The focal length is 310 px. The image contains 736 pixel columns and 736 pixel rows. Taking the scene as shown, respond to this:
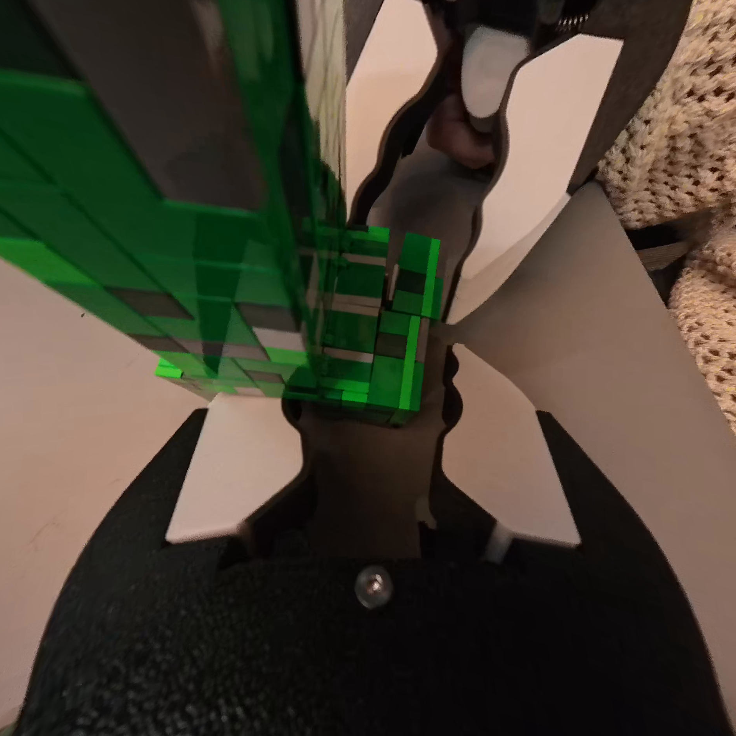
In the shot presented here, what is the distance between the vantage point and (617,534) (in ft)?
0.199

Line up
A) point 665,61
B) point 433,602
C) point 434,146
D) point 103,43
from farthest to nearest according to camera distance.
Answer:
point 434,146 > point 665,61 > point 433,602 > point 103,43

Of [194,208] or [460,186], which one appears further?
[460,186]

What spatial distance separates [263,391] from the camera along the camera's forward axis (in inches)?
3.62

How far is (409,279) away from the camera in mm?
109

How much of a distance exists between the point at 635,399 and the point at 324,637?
0.171 m

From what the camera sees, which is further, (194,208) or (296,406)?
(296,406)

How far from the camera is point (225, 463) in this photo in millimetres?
74

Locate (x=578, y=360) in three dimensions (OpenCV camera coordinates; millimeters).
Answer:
(103, -4, 153)

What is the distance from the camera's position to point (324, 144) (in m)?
0.060

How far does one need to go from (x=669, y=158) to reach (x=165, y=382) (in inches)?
11.15

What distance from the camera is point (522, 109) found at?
0.097 meters

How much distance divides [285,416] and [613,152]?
23.1cm

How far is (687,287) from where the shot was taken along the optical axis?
22.8 centimetres

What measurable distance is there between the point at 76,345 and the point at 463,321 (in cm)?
17.8

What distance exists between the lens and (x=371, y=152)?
11.2 centimetres

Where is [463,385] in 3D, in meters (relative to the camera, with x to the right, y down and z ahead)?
(0.031, 0.005, 0.100)

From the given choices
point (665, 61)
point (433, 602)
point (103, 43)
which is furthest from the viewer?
point (665, 61)

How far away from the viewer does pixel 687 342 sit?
19.9 cm

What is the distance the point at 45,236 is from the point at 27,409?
138mm

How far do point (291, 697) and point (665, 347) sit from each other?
0.676 ft

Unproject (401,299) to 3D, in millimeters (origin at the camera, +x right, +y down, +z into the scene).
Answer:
(11, -23, 106)

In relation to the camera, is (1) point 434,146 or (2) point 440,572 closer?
(2) point 440,572
